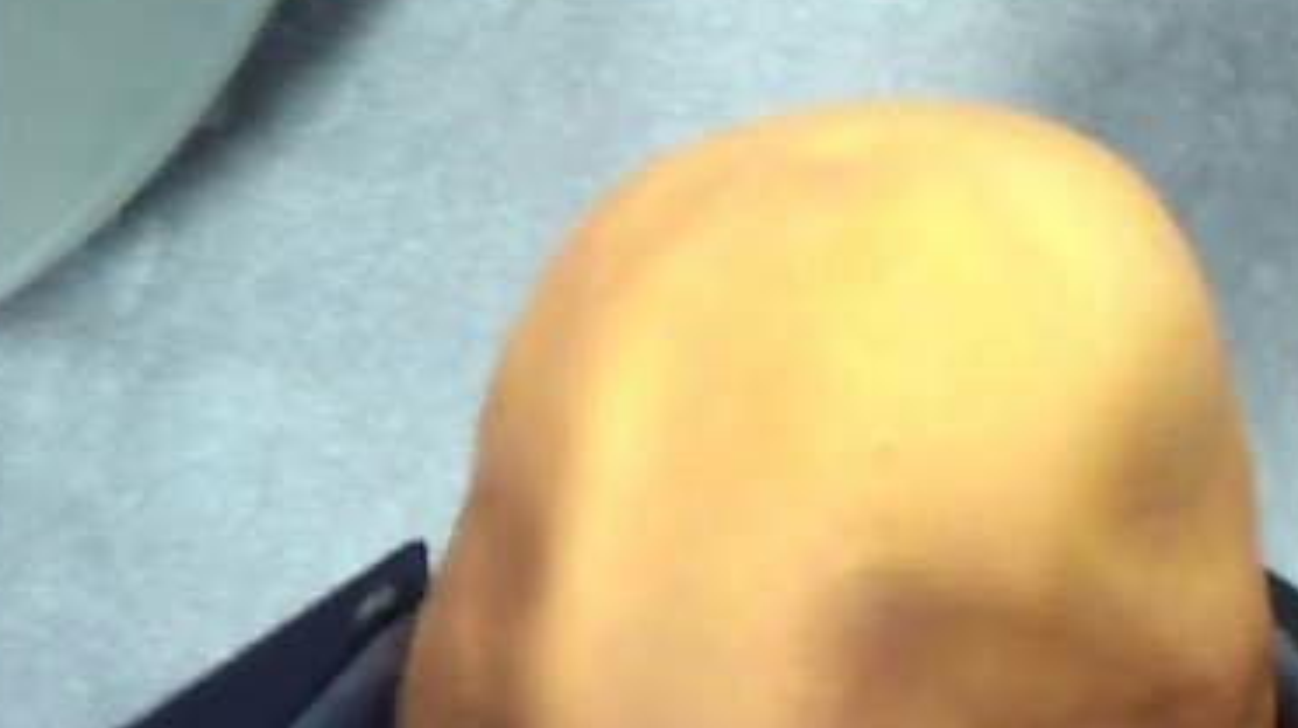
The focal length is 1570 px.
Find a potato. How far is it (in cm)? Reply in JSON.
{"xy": [841, 565], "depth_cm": 8.4}
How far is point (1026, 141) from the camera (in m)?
0.104
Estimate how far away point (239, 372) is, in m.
0.272
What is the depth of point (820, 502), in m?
0.085
